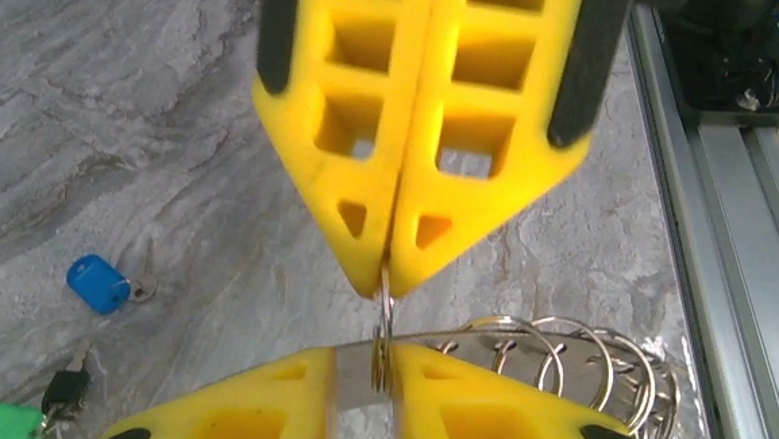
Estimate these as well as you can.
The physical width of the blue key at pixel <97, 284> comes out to 2 cm.
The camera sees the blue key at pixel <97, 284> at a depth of 29 cm.
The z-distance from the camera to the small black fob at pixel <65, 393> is 25 cm.
